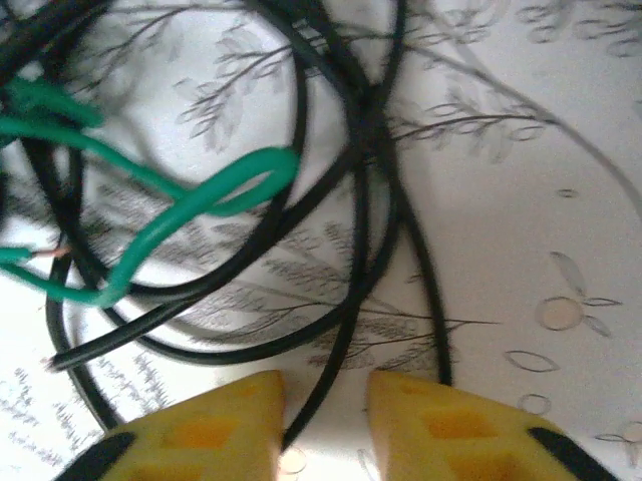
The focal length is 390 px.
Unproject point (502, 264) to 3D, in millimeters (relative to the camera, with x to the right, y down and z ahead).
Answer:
(37, 5, 80)

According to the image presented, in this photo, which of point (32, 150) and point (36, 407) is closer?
point (32, 150)

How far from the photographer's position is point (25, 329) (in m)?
0.10

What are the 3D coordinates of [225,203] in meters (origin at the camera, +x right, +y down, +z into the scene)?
(-0.021, -0.008, 0.082)

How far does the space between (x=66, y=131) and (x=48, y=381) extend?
0.217ft

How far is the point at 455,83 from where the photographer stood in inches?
2.85

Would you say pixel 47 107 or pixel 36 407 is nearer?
pixel 47 107

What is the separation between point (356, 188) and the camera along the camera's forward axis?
78 millimetres

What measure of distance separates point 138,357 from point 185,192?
1.73 inches

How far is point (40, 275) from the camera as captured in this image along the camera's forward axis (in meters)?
0.09

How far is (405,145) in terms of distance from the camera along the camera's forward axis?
76 millimetres

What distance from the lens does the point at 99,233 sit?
88mm

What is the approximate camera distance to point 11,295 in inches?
3.74

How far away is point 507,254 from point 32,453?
13.4cm

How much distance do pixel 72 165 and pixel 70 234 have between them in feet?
0.05

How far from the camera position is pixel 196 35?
0.07m

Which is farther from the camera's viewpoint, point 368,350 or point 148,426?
point 368,350
